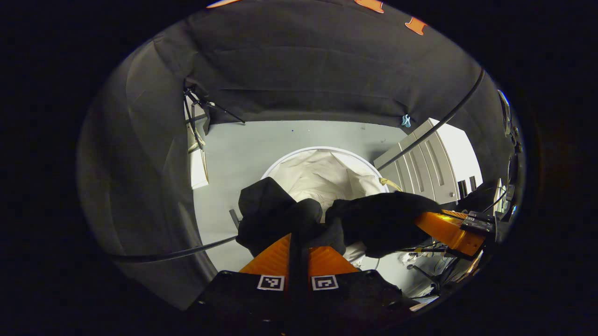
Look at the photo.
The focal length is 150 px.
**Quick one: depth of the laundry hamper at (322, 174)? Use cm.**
55.6 cm

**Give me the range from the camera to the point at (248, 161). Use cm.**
82.8 cm

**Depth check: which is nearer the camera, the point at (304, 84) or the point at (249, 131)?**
the point at (304, 84)

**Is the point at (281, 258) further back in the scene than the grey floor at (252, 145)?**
no

